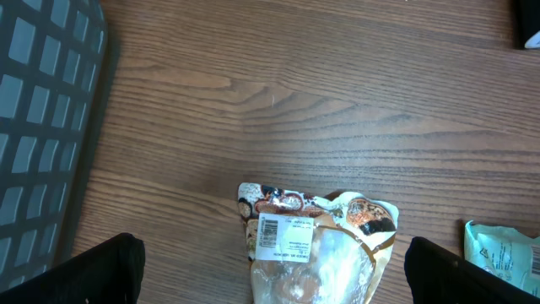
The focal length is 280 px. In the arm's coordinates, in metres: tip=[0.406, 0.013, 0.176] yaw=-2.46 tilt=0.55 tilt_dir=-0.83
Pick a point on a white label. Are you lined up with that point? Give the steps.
White label: at (283, 231)
Where the gripper would land: (277, 205)
Gap right in the image ≈ 0.006 m
Gap up in the image ≈ -0.021 m
Image right, in the arm's axes = (cos(yaw), sin(yaw)) = (cos(-2.46), sin(-2.46)) = (-0.777, -0.630)
Image up, in the arm's axes = (-sin(yaw), cos(yaw)) = (0.630, -0.777)
Move = gap right × image right + gap up × image up = 0.006 × (-0.777, -0.630) + (-0.021) × (0.630, -0.777) = (-0.018, 0.013) m
New position = tip + move = (0.406, 0.013) + (-0.018, 0.013) = (0.388, 0.026) m
Distance to move = √((-0.018)² + 0.013²) = 0.022 m
Lined up (within 0.02 m)? 0.022 ≥ 0.02, so no
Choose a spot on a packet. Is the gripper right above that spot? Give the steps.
Packet: at (319, 240)
Where the gripper would land: (277, 205)
Gap right in the image ≈ 0.038 m
Gap up in the image ≈ -0.031 m
Image right, in the arm's axes = (cos(yaw), sin(yaw)) = (cos(-2.46), sin(-2.46)) = (-0.777, -0.630)
Image up, in the arm's axes = (-sin(yaw), cos(yaw)) = (0.630, -0.777)
Move = gap right × image right + gap up × image up = 0.038 × (-0.777, -0.630) + (-0.031) × (0.630, -0.777) = (-0.049, 0.000) m
New position = tip + move = (0.406, 0.013) + (-0.049, 0.000) = (0.357, 0.013) m
Distance to move = √((-0.049)² + 0.000²) = 0.049 m
Lined up (within 0.02 m)? 0.049 ≥ 0.02, so no
